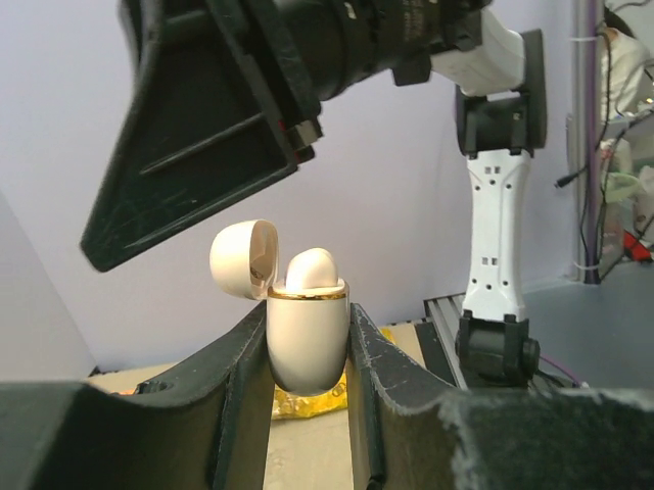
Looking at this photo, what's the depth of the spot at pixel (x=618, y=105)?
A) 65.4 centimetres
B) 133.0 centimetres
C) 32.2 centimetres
A
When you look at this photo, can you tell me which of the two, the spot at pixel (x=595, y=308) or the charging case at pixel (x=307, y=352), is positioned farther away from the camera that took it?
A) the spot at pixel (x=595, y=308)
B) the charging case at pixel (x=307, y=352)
A
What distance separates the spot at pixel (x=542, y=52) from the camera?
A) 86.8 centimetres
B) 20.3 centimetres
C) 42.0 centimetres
C
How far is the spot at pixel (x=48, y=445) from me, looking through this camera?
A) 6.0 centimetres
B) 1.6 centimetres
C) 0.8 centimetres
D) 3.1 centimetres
D
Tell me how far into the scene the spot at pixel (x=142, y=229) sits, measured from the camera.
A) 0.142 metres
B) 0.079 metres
A
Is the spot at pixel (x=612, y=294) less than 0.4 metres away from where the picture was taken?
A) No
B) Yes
A
